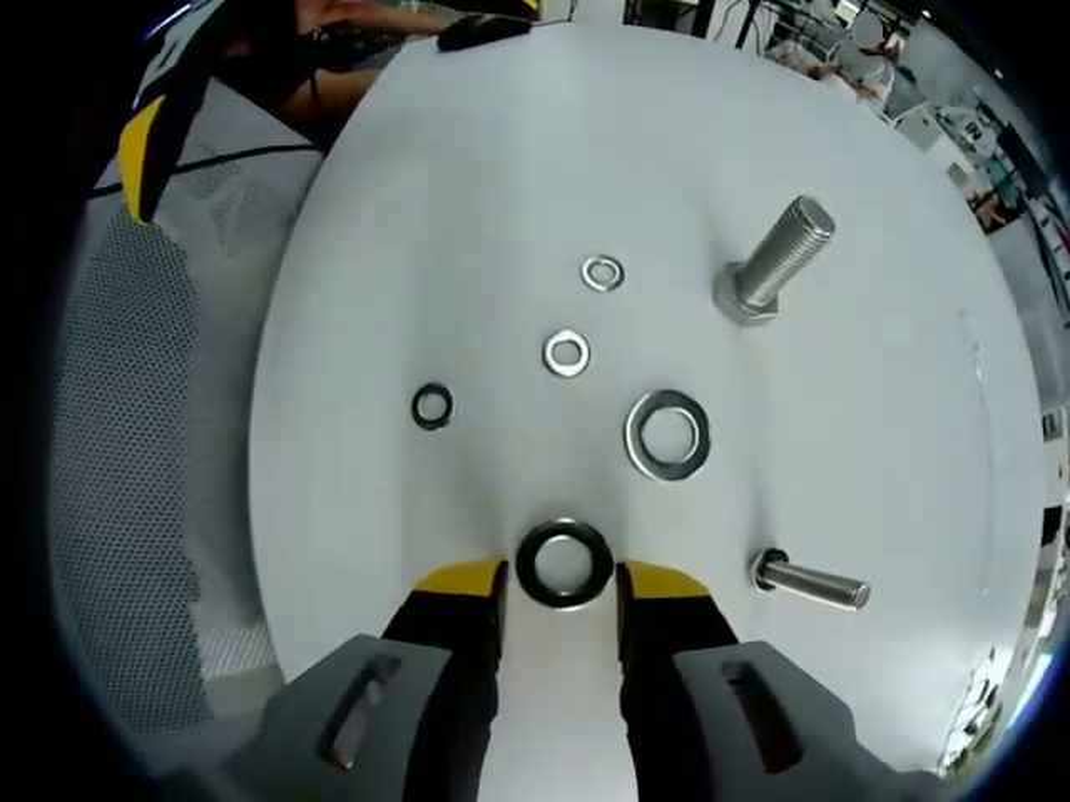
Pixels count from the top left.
<question>What gripper opening do I need for the small washer at column 565, row 338? (Unit: m) Number only.</question>
<answer>0.018</answer>
<question>Depth to the small washer at column 565, row 338, please. (Unit: m) Number only.</question>
<answer>0.140</answer>
<question>Depth estimate for the large bolt at column 748, row 284, please. (Unit: m) Number only.</question>
<answer>0.125</answer>
